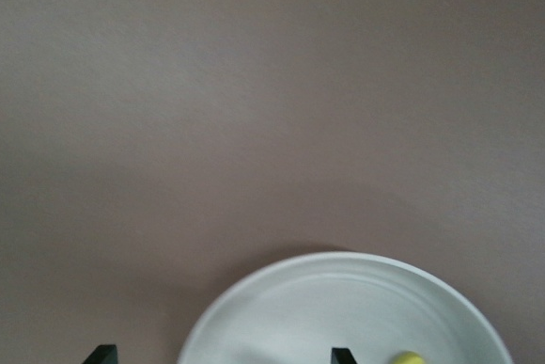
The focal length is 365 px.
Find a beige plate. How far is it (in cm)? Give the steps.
Location: (304, 312)
Edges: (182, 349), (507, 349)
Apparent size = 507 − 182 = 325 px
Physical size ≈ 18.1 cm
Distance = focal length × physical size / apparent size = 365 × 18.1 / 325 = 20.3 cm
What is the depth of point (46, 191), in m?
0.241
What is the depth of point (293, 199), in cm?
22.5
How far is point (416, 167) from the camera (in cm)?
21.6
